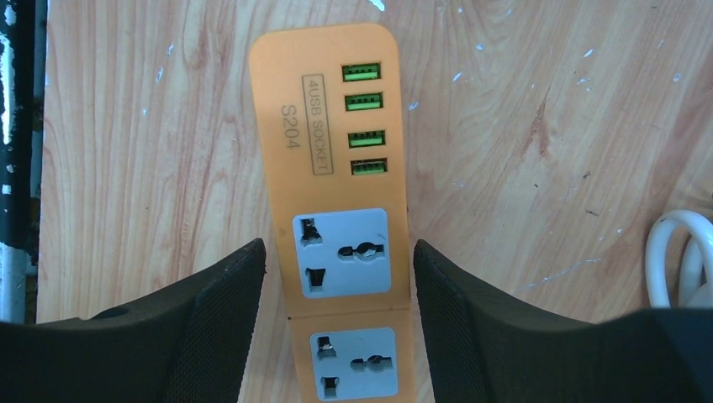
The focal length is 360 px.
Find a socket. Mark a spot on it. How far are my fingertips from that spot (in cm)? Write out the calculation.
Where the fingertips would meet: pixel (338, 247), depth ≈ 14.9 cm
Socket: pixel (340, 237), depth ≈ 13.1 cm
Ahead = object depth - fingertip depth = 13.1 - 14.9 = -1.8 cm
Right of the fingertips ≈ 0.1 cm
Down from the fingertips ≈ -0.6 cm
Total distance = √(ahead² + right² + down²) = √((-1.8)² + 0.1² + (-0.6)²) = 1.9 cm
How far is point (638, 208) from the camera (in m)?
0.165
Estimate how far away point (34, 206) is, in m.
0.159
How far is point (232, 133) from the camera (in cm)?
15.1
